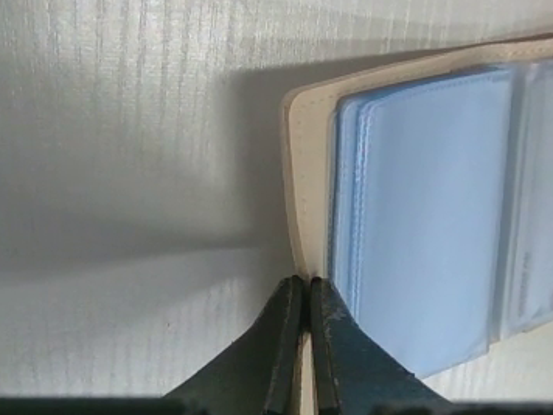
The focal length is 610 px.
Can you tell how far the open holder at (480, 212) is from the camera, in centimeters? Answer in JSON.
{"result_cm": 17.2}

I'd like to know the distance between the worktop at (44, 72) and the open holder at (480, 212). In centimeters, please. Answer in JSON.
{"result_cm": 12.1}

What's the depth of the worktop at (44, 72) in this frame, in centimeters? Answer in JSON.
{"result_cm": 13.0}

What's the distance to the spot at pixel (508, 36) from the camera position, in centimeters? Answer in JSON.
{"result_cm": 17.7}

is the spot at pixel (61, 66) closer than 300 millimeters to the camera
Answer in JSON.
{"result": true}

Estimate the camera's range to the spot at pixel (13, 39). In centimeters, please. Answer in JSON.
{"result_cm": 12.5}

